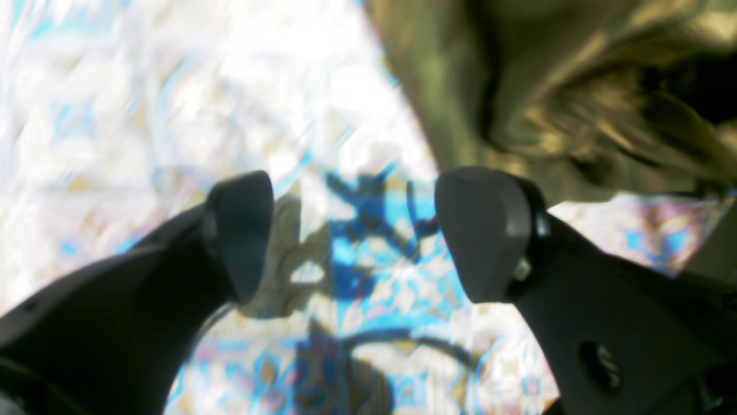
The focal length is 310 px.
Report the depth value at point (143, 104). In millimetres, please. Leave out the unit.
170
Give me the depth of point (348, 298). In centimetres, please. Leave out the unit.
20.1
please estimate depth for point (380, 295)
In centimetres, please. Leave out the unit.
20.3
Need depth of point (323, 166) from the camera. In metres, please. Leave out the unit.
0.187
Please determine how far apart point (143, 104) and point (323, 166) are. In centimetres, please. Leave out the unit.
10.3
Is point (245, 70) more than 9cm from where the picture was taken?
Yes
